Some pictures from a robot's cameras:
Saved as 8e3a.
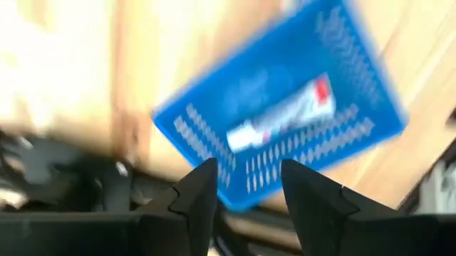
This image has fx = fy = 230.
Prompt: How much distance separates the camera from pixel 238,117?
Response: 225 millimetres

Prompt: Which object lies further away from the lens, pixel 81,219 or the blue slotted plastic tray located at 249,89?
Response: The blue slotted plastic tray located at 249,89

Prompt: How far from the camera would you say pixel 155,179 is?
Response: 270 millimetres

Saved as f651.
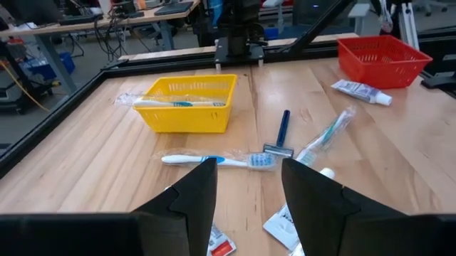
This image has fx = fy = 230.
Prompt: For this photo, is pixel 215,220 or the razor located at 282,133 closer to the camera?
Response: Pixel 215,220

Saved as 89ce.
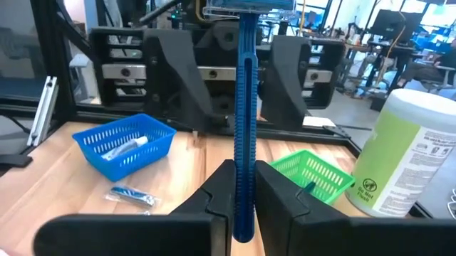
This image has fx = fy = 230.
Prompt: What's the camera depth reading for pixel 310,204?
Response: 64 millimetres

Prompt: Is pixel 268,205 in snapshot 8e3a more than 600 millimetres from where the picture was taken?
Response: No

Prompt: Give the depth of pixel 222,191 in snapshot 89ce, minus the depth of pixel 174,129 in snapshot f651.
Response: -303 millimetres

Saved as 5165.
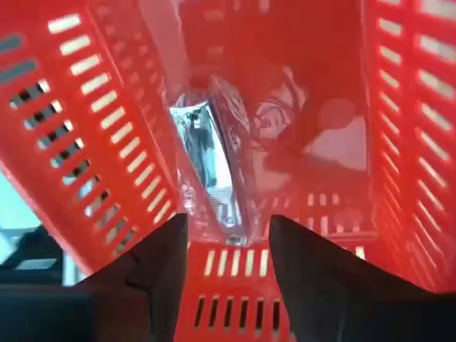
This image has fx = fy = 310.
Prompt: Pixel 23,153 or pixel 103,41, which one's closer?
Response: Pixel 23,153

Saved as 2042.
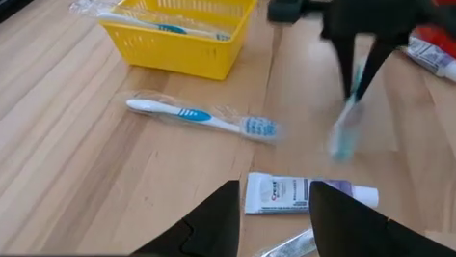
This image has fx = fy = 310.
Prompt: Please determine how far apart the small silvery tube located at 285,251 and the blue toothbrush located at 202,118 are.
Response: 146 millimetres

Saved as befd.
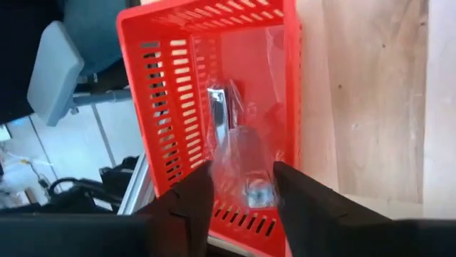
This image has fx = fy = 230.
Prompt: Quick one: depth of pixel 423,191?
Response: 134 millimetres

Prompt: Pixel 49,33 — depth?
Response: 440 millimetres

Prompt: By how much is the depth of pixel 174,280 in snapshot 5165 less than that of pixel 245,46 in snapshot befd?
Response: 79 millimetres

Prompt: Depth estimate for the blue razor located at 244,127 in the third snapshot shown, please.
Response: 101 millimetres

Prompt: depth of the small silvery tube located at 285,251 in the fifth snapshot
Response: 210 millimetres

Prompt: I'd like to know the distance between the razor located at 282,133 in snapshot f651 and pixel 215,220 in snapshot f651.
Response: 165 millimetres

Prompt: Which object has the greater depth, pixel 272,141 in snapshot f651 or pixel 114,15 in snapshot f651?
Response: Pixel 114,15 in snapshot f651

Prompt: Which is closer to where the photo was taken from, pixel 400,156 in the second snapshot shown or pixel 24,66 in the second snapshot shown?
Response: Pixel 400,156 in the second snapshot shown

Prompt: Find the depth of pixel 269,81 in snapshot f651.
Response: 496 millimetres

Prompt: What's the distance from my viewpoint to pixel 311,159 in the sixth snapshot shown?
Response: 166 millimetres

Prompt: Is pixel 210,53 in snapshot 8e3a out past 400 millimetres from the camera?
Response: No

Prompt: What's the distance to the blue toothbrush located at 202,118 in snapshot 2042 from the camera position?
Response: 303 millimetres

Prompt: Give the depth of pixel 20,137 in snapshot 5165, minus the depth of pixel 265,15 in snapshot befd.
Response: -43 millimetres

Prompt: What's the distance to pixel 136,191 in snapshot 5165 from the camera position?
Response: 138 millimetres

